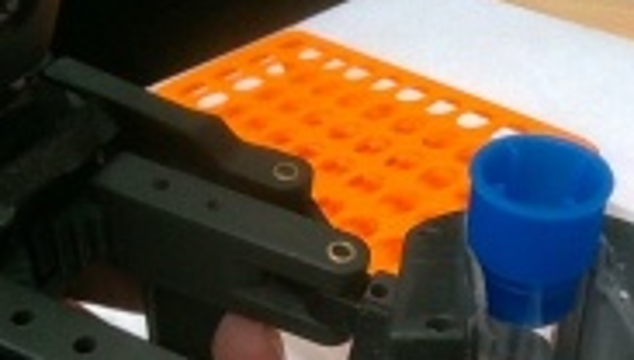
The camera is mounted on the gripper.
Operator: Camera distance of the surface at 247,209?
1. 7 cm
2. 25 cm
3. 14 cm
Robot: 3.
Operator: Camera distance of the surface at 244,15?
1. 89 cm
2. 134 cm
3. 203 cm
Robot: 2.
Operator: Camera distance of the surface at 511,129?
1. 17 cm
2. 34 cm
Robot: 2.
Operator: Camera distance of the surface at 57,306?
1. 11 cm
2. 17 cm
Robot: 1.
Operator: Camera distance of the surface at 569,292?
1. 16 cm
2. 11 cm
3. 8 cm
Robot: 3.
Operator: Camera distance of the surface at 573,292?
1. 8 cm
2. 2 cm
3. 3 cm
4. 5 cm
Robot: 1.
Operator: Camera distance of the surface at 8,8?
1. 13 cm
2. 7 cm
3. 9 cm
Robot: 1.
